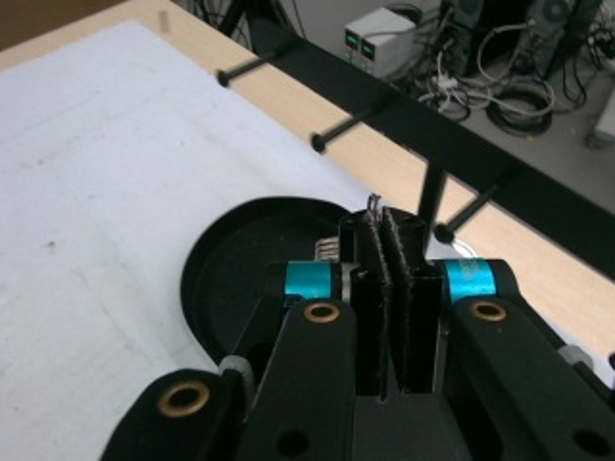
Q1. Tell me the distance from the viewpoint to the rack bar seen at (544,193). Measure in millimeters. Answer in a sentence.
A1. From the lens, the rack bar seen at (544,193) is about 152 millimeters away.

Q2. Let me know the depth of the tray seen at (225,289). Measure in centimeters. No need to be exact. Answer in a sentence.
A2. The depth of the tray seen at (225,289) is 35 centimeters.

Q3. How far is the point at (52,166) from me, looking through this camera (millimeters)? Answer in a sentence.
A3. From where the picture was taken, the point at (52,166) is about 445 millimeters away.

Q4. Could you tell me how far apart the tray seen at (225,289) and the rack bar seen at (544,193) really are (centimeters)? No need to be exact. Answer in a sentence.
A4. The direct distance between the tray seen at (225,289) and the rack bar seen at (544,193) works out to 26 centimeters.

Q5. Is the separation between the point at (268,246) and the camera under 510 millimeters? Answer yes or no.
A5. yes

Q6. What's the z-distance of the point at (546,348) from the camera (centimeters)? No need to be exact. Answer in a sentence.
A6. In this image, the depth of the point at (546,348) is roughly 6 centimeters.

